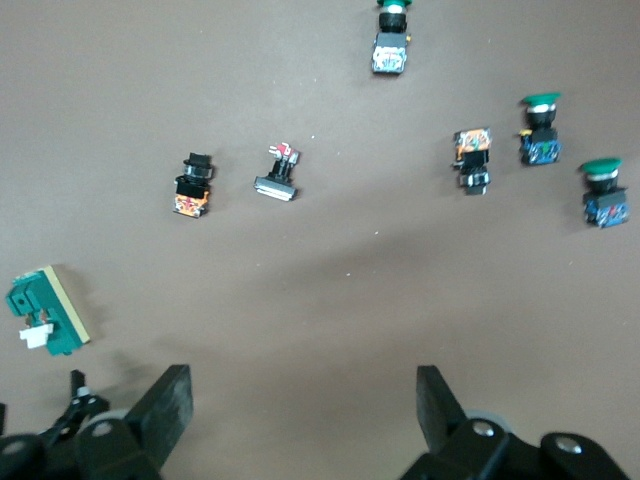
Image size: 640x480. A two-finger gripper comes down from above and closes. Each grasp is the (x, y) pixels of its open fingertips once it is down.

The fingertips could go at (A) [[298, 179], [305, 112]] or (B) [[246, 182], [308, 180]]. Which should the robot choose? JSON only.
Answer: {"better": "B", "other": "finger_hits_object"}

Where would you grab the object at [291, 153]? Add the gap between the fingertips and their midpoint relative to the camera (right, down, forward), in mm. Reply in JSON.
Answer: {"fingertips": [[260, 194], [301, 149]], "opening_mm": 76, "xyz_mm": [-52, -86, 479]}

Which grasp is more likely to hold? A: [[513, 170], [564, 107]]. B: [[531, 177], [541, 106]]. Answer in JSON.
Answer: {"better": "A", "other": "finger_hits_object"}

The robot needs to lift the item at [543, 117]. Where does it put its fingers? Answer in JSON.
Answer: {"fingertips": [[536, 90], [541, 167]]}

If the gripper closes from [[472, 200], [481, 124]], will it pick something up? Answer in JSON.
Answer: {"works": true}

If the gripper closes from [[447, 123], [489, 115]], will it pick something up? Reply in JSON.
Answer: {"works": false, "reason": "misses"}

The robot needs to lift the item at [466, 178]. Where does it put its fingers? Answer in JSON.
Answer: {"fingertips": [[447, 165], [492, 161]]}

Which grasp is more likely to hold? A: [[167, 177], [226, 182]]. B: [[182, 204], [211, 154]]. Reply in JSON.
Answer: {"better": "A", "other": "finger_hits_object"}

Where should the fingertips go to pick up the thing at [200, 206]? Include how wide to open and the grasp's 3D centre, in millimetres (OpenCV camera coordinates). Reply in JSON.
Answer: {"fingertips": [[173, 178], [218, 189]], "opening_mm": 59, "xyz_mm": [-160, -73, 488]}

